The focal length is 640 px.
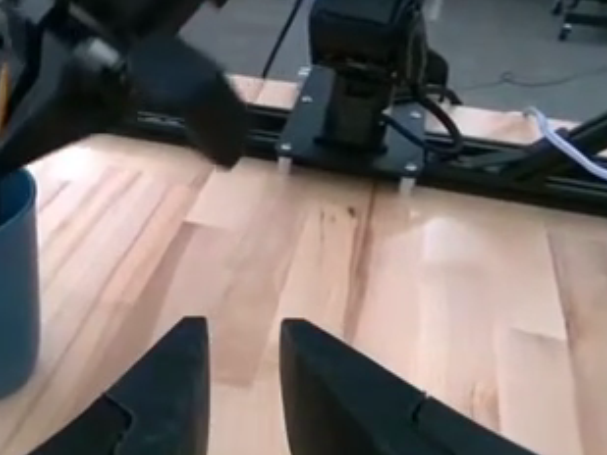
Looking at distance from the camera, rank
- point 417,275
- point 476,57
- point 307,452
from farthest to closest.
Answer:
point 476,57 → point 417,275 → point 307,452

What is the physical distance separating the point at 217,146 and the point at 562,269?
333 mm

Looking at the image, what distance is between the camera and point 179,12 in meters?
0.29

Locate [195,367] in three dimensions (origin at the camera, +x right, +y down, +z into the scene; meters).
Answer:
(-0.014, 0.019, 0.083)

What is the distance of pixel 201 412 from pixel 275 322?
34.1 cm

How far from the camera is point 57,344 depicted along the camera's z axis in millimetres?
378

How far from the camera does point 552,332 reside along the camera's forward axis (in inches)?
17.57

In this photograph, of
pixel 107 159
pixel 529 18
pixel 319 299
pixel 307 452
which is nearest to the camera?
pixel 307 452

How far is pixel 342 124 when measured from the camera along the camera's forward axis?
1.865 ft

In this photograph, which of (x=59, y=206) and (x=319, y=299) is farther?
(x=59, y=206)

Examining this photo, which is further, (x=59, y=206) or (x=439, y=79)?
(x=439, y=79)

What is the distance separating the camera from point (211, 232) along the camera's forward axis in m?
0.49

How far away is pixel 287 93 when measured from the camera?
0.70 metres

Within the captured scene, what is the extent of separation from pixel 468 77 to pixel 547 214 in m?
2.60

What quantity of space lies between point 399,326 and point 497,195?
0.20 metres

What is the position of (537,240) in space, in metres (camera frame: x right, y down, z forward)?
(0.178, 0.010, 0.534)

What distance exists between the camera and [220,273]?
45.4 centimetres

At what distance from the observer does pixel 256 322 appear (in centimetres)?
41.9

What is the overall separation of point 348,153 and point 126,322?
0.857ft

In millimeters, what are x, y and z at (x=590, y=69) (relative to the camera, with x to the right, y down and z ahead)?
(1293, -725, 3203)

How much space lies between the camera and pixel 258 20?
3229mm

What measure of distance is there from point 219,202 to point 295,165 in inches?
3.69

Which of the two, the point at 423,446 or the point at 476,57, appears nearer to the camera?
the point at 423,446
